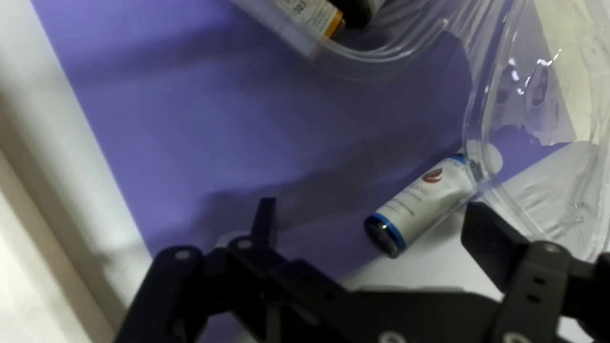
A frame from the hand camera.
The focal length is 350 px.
Question: Given pixel column 464, row 326 and pixel column 100, row 111, return the one closer to the camera.
A: pixel column 464, row 326 B: pixel column 100, row 111
Answer: A

Question: Given pixel column 318, row 273 and pixel column 563, row 98, return the one closer to the camera.
A: pixel column 563, row 98 B: pixel column 318, row 273
Answer: B

Question: Given pixel column 249, row 65 and pixel column 334, row 303, return the one closer to the camera.
A: pixel column 249, row 65 B: pixel column 334, row 303
Answer: B

Question: Give me the range from the camera to pixel column 532, row 28.
A: 9 in B: 1 in C: 4 in D: 2 in
Answer: A

Question: Distance from pixel column 100, row 111 to pixel column 563, row 98?
A: 18 in B: 6 in C: 11 in D: 31 in
Answer: C

Question: how far away is pixel column 249, row 65 from pixel column 318, row 273
A: 3 in B: 4 in
Answer: B

